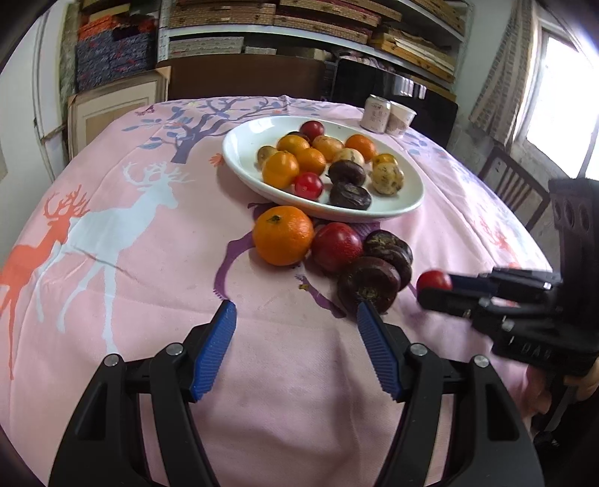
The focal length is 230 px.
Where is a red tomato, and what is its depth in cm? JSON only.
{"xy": [309, 186], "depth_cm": 21.0}
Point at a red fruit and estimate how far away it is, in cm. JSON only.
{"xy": [336, 247], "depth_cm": 15.9}
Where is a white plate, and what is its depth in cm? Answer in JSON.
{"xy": [242, 142], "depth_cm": 27.1}
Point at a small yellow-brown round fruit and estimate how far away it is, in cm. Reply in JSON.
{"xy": [265, 151], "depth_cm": 24.5}
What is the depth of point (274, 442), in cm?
8.9
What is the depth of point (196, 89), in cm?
89.2
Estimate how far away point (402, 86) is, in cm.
101.1
